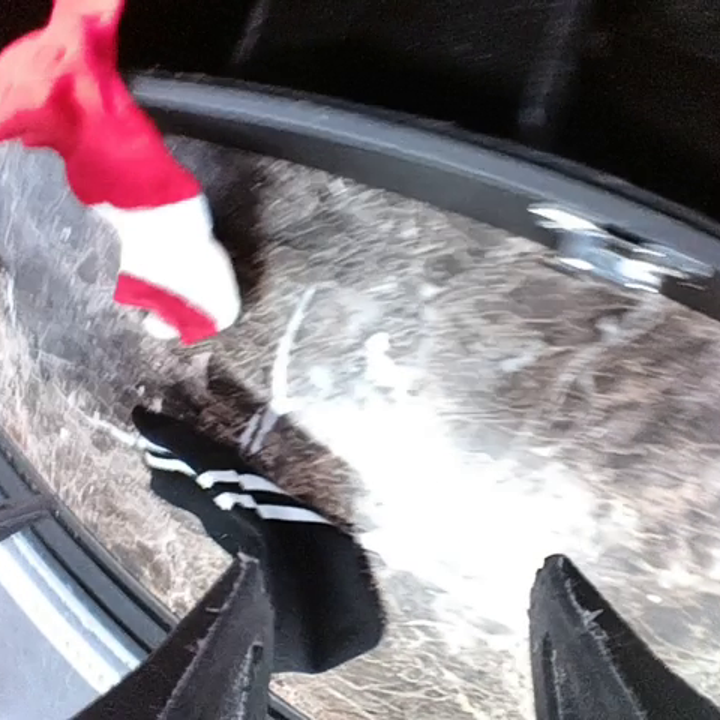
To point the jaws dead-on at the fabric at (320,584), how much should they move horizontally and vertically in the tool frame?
left by 0.029 meters, down by 0.062 meters
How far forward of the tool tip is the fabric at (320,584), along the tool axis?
0.060 meters
